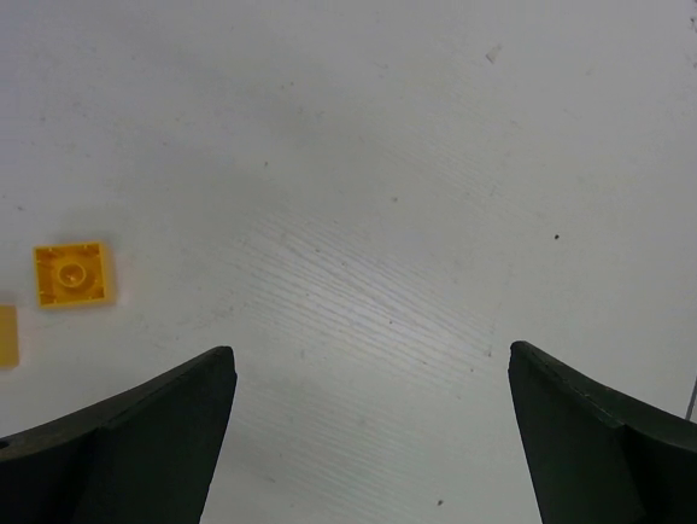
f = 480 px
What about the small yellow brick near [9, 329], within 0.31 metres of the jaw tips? Yep.
